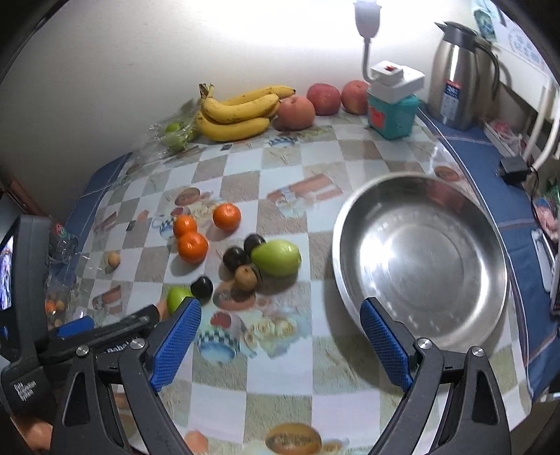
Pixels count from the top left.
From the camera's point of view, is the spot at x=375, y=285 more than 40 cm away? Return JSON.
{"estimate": false}
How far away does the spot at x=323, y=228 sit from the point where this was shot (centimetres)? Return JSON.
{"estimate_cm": 26.0}
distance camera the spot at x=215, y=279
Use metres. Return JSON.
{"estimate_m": 0.253}
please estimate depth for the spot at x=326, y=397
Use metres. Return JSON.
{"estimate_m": 0.162}
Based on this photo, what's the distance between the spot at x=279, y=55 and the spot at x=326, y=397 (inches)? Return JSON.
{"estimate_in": 23.6}
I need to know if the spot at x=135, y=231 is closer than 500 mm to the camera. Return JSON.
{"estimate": true}
